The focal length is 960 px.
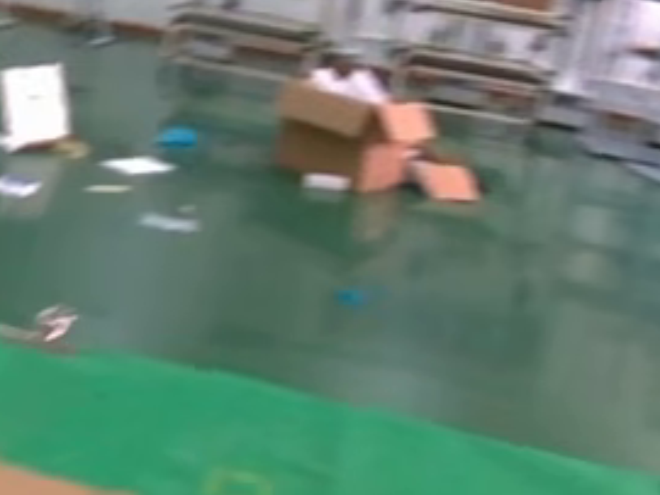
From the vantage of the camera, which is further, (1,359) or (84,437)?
(1,359)

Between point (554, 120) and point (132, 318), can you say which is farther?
point (554, 120)

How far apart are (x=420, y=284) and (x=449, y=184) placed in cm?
120.9

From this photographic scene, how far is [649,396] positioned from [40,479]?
2613 millimetres

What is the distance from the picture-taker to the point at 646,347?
10.777 ft

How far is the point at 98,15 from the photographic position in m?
6.116

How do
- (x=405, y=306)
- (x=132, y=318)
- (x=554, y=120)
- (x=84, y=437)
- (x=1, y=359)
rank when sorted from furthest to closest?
(x=554, y=120) → (x=405, y=306) → (x=132, y=318) → (x=1, y=359) → (x=84, y=437)

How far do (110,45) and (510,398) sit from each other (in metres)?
4.400

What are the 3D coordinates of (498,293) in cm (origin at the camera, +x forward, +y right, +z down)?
(350.0, 59.0, 16.8)

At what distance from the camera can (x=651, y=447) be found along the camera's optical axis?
259.0 centimetres

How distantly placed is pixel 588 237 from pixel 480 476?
151.60 inches

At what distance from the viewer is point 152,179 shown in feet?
13.043

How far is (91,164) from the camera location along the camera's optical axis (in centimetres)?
398.9

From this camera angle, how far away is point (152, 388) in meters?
0.691

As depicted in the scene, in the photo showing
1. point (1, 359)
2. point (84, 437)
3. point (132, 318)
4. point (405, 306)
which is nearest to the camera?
point (84, 437)

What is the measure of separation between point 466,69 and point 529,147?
0.610 m

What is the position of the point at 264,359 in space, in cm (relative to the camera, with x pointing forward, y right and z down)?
(261.8, -18.4, 30.9)

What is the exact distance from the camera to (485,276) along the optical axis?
3.641 m

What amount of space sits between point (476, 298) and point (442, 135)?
2412mm

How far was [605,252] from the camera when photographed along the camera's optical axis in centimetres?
419.5

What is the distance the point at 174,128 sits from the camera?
4.751 m

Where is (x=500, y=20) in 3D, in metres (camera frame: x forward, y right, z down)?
(5.813, 0.982, -1.324)
